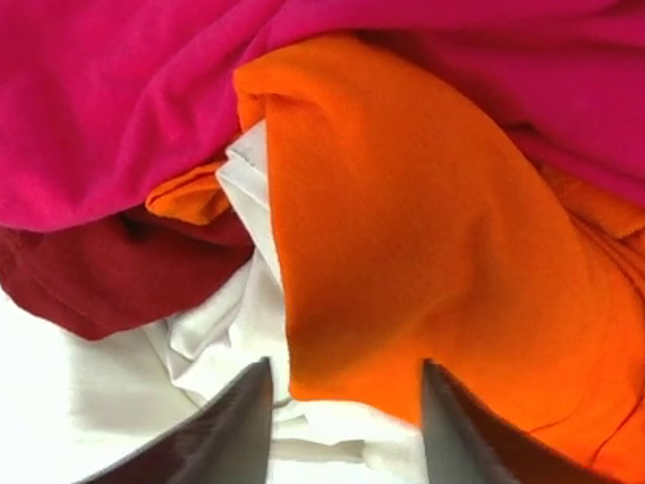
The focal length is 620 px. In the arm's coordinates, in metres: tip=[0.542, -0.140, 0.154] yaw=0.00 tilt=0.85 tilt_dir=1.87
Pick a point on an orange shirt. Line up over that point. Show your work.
Orange shirt: at (482, 260)
Going straight down, the gripper lands at: (344, 378)
Error right in the picture ≈ 0.031 m
Error up in the picture ≈ 0.028 m
Picture right, in the arm's axes = (cos(yaw), sin(yaw)) = (cos(0.00), sin(0.00)) = (1.000, 0.000)
Picture up, in the arm's axes = (-sin(yaw), cos(yaw)) = (0.000, 1.000)
Move = error right × picture right + error up × picture up = 0.031 × (1.000, 0.000) + 0.028 × (0.000, 1.000) = (0.031, 0.028) m
Target = tip + move = (0.542, -0.140) + (0.031, 0.028) = (0.573, -0.112) m
Length of the move = √(0.031² + 0.028²) = 0.042 m
Already lined up (within 0.02 m)? 0.042 ≥ 0.02, so no
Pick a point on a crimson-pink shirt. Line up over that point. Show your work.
Crimson-pink shirt: at (482, 22)
Going straight down, the gripper lands at: (344, 378)
Error right in the picture ≈ 0.032 m
Error up in the picture ≈ 0.082 m
Picture right, in the arm's axes = (cos(yaw), sin(yaw)) = (cos(0.00), sin(0.00)) = (1.000, 0.000)
Picture up, in the arm's axes = (-sin(yaw), cos(yaw)) = (0.000, 1.000)
Move = error right × picture right + error up × picture up = 0.032 × (1.000, 0.000) + 0.082 × (0.000, 1.000) = (0.032, 0.082) m
Target = tip + move = (0.542, -0.140) + (0.032, 0.082) = (0.574, -0.058) m
Length of the move = √(0.032² + 0.082²) = 0.088 m
Already lined up (within 0.02 m)? 0.088 ≥ 0.02, so no
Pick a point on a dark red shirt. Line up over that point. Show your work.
Dark red shirt: at (86, 276)
Going straight down, the gripper lands at: (344, 378)
Error right in the picture ≈ -0.082 m
Error up in the picture ≈ 0.024 m
Picture right, in the arm's axes = (cos(yaw), sin(yaw)) = (cos(0.00), sin(0.00)) = (1.000, 0.000)
Picture up, in the arm's axes = (-sin(yaw), cos(yaw)) = (0.000, 1.000)
Move = error right × picture right + error up × picture up = -0.082 × (1.000, 0.000) + 0.024 × (0.000, 1.000) = (-0.082, 0.024) m
Target = tip + move = (0.542, -0.140) + (-0.082, 0.024) = (0.460, -0.116) m
Length of the move = √((-0.082)² + 0.024²) = 0.085 m
Already lined up (within 0.02 m)? 0.085 ≥ 0.02, so no
